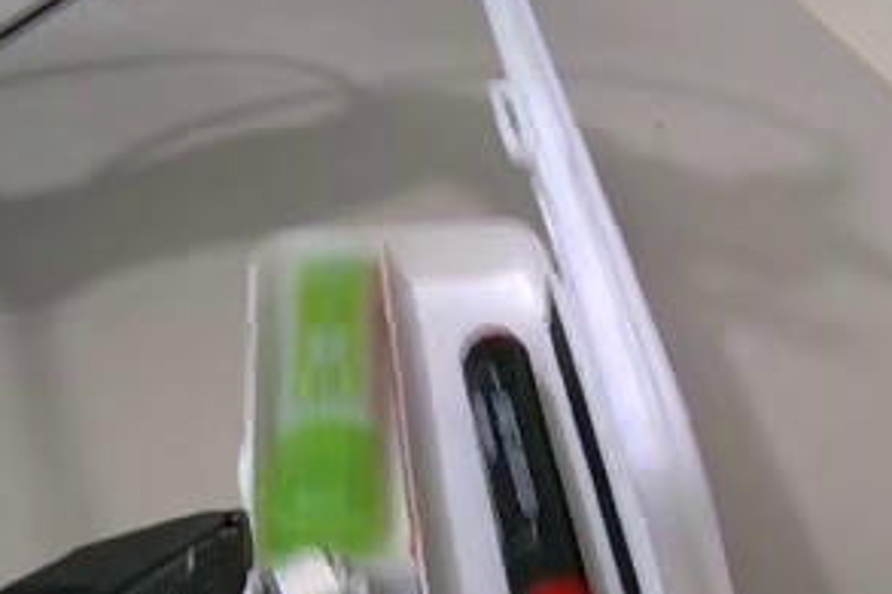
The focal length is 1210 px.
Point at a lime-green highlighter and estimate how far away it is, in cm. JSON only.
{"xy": [318, 491], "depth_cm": 28.1}
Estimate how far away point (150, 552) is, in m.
0.083
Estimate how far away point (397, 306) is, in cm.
34.9
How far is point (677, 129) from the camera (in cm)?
45.9
